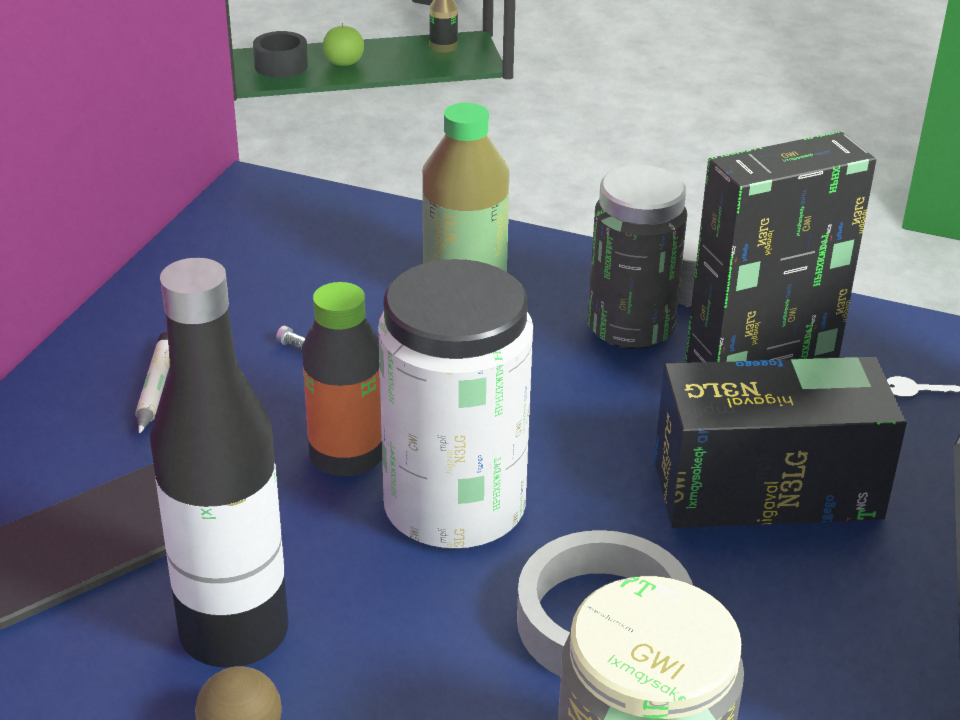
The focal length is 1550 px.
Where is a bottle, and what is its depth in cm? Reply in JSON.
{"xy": [466, 192], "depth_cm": 103.6}
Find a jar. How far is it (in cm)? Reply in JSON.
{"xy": [637, 256], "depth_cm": 101.4}
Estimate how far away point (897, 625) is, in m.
0.860
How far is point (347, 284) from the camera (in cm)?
91.4
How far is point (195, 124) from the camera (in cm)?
120.2
